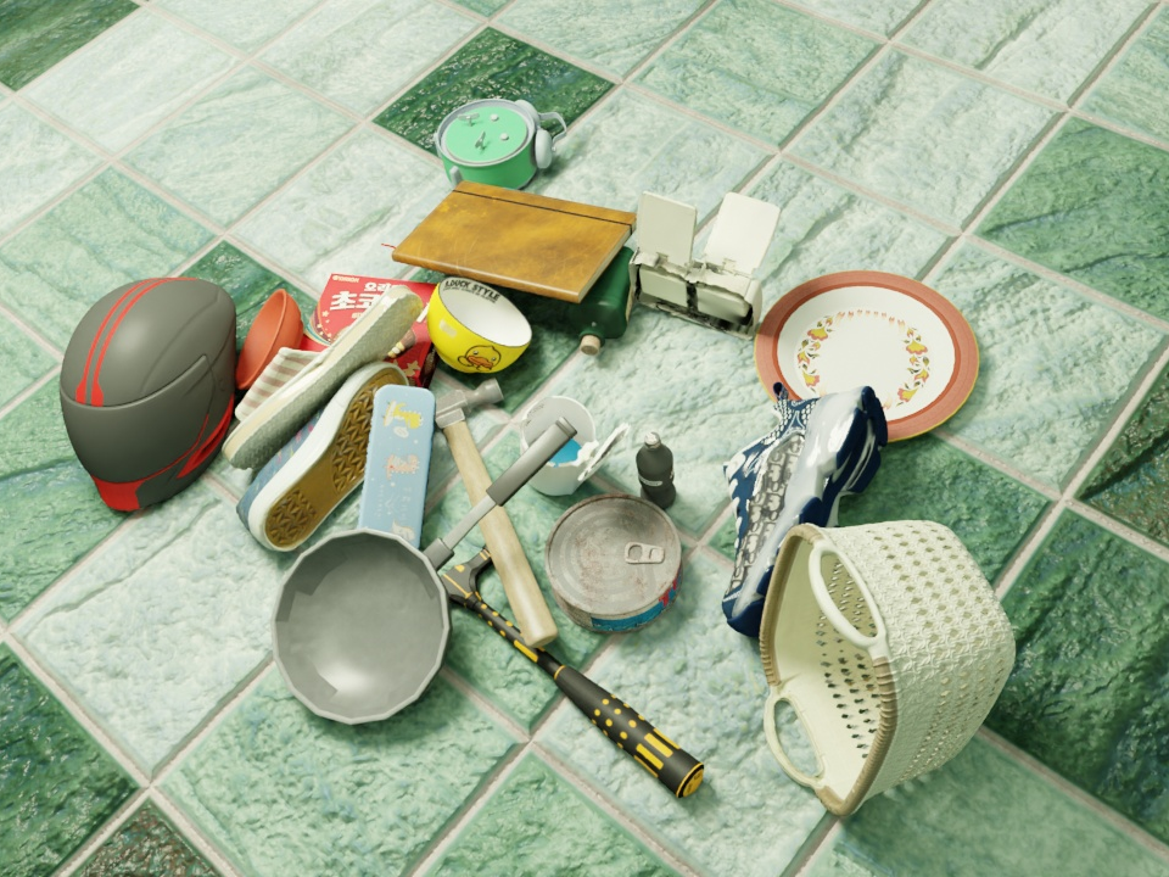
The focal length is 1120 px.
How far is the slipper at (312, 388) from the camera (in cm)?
117.6
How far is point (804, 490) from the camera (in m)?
1.02
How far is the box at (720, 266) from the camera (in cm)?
118.4
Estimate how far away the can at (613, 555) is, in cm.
107.1
